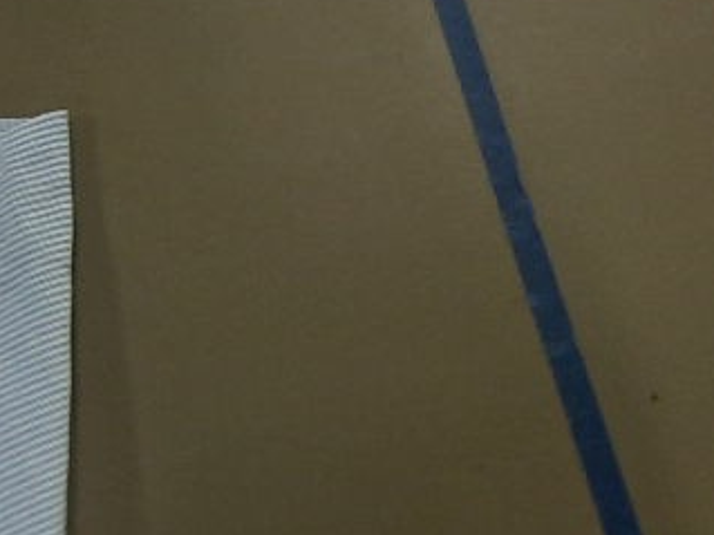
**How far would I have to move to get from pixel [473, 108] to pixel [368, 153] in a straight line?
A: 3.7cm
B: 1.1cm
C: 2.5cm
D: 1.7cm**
A

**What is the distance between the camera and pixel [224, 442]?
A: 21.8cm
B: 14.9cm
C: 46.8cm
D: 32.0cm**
D

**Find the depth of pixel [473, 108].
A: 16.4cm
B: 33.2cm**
B

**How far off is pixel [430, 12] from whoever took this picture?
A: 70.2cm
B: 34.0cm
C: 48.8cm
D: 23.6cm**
B

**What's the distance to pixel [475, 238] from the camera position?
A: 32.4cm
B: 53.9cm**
A

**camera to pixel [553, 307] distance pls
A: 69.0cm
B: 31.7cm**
B

